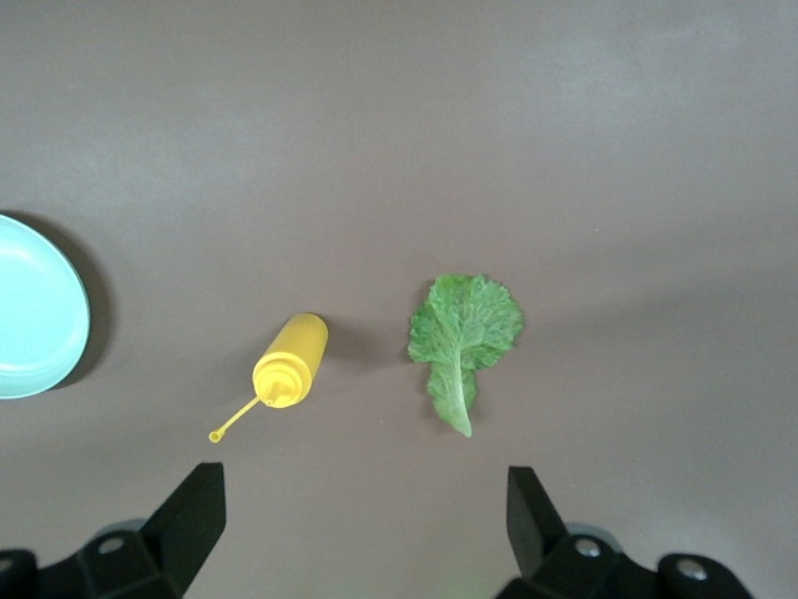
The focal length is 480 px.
[request] Please say distance from gripper finger tip until the mustard bottle. In millimetres, please.
[reply] 233 mm
